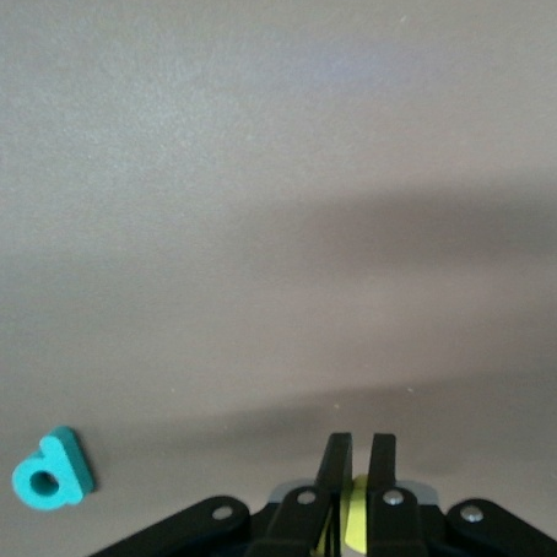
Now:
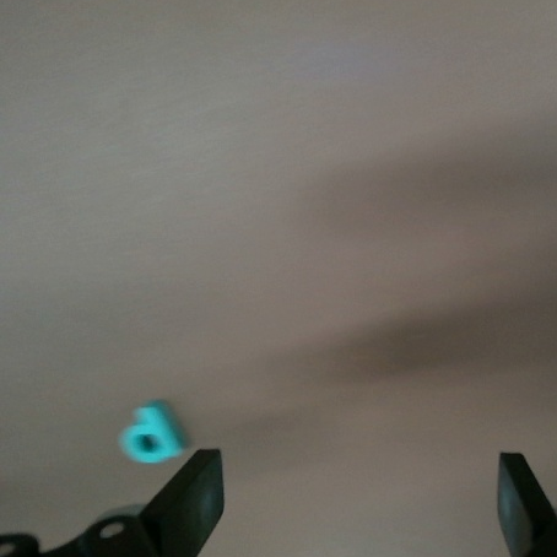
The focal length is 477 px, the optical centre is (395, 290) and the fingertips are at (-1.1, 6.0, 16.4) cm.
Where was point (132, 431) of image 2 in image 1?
[30, 465]
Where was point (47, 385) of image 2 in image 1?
out of view
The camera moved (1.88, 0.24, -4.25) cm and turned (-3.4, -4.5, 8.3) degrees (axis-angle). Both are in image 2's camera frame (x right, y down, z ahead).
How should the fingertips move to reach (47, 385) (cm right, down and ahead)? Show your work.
Same point in image 1: out of view, so can't triangulate
Estimated depth ≈ 24.3 cm
Right of the camera ≈ -18.0 cm
Down from the camera ≈ 4.9 cm
From the fingertips = (right, down, depth) − fingertips = (-18.0, 4.9, 24.3) − (-1.1, 6.0, 16.4) = (-16.9, -1.1, 7.9) cm
Between the fingers? no
